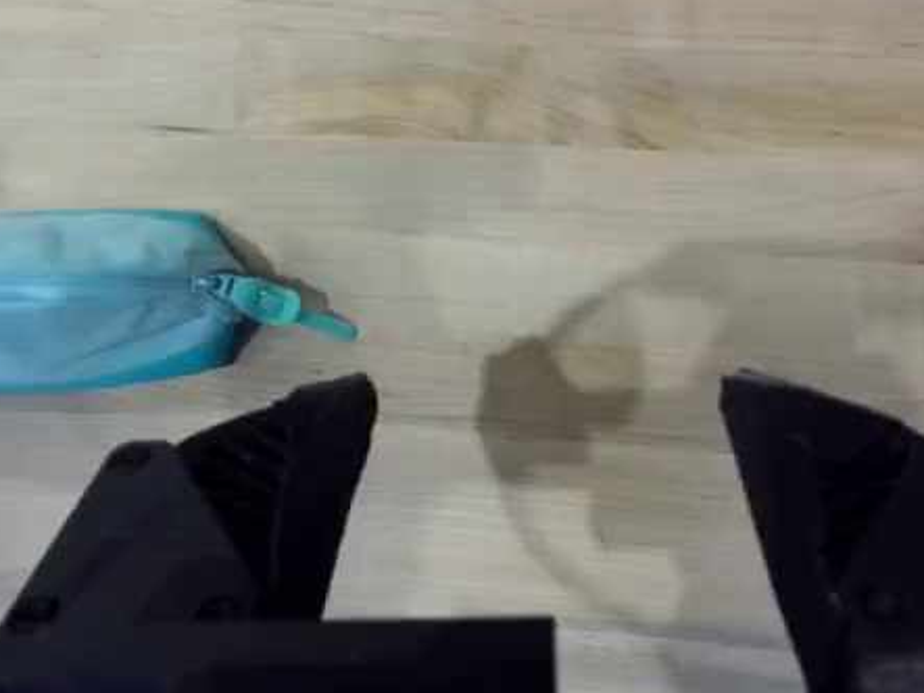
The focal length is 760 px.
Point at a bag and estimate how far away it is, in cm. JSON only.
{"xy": [71, 299], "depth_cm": 29.8}
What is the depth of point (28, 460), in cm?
38.7
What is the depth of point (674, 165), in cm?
34.9
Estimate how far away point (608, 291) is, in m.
0.353
